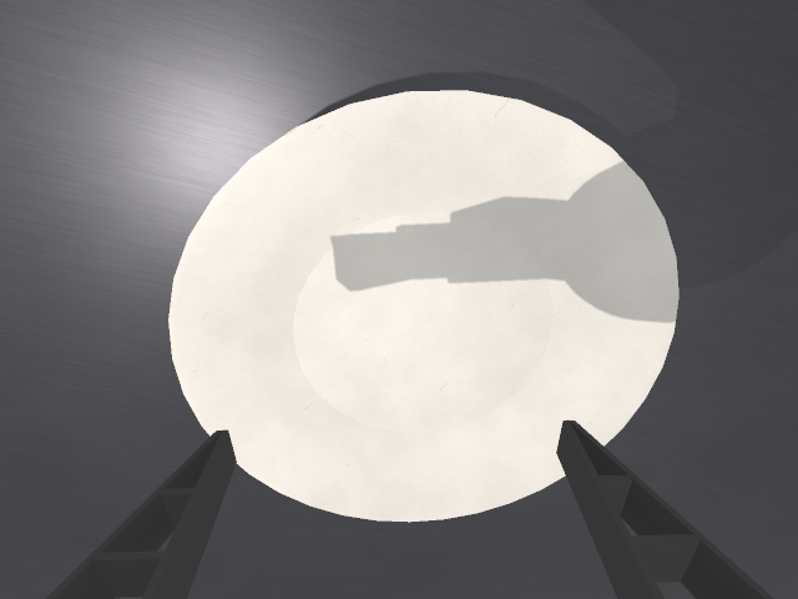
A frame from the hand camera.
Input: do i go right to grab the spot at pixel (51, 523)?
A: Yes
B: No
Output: B
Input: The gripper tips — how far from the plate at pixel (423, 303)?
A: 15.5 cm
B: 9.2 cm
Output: B
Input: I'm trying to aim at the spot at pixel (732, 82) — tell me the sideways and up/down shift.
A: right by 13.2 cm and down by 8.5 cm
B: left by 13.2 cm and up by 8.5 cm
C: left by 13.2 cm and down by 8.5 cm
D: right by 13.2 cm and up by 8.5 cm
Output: D
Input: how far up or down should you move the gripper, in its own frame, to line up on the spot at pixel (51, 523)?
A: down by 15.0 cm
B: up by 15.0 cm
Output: A
